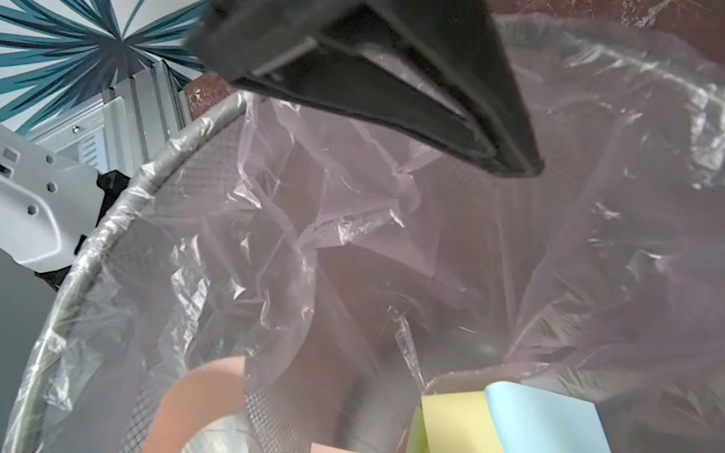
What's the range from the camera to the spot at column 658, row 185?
156 millimeters

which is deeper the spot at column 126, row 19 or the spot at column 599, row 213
the spot at column 126, row 19

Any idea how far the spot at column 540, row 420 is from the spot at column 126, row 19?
578 millimeters

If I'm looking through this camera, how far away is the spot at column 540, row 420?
272 millimeters

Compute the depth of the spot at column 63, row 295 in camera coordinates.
168 millimeters

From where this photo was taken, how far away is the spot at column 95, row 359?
168 millimeters

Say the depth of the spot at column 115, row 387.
174 millimeters

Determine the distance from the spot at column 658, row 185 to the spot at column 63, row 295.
190 millimeters

